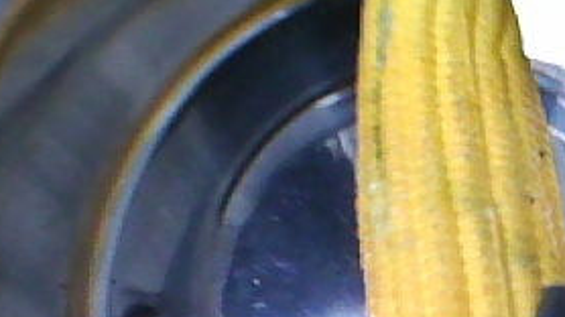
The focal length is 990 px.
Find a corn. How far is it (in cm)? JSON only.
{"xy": [462, 232], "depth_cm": 20.7}
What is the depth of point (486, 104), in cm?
22.4
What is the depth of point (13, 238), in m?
0.231
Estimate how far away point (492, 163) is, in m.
0.216
